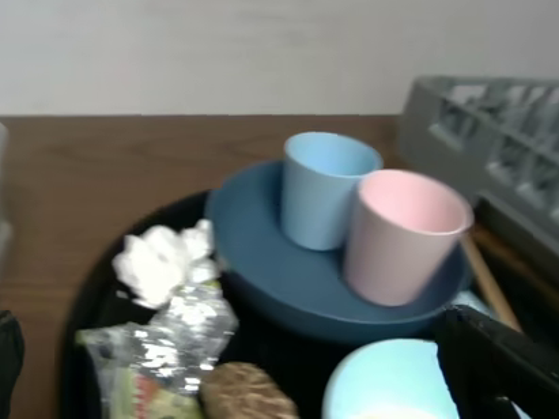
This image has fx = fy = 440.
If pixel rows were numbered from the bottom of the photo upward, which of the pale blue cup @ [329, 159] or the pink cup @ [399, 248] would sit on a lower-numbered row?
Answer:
The pink cup.
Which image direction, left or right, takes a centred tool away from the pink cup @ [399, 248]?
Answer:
Left.
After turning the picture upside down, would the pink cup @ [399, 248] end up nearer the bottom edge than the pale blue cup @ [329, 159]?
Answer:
No.
